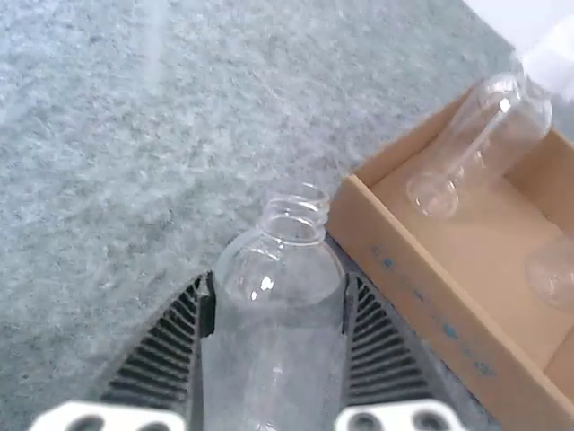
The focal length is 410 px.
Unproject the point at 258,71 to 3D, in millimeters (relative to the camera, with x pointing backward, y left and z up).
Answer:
(-309, 19, 107)

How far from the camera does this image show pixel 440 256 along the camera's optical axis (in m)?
0.262

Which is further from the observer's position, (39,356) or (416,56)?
(416,56)

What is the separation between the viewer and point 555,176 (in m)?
0.280

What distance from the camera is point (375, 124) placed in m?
0.306

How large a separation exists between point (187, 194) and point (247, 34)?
0.158 meters

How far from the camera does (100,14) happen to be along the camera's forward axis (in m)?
0.306

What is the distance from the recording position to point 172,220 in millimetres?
236

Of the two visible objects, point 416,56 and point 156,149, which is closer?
point 156,149

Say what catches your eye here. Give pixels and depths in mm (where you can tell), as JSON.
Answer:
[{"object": "clear bottle", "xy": [279, 295]}, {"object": "cardboard box", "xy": [430, 295], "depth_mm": 207}]

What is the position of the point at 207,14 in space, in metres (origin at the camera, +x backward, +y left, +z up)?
(-0.330, 0.061, 0.160)

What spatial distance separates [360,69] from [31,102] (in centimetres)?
23.7

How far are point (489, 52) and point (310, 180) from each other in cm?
24.7

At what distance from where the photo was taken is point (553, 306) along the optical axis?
0.844 ft

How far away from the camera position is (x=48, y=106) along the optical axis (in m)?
0.257

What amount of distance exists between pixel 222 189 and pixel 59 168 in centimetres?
9.4

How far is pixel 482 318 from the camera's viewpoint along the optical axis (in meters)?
0.188

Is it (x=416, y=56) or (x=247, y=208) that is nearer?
(x=247, y=208)
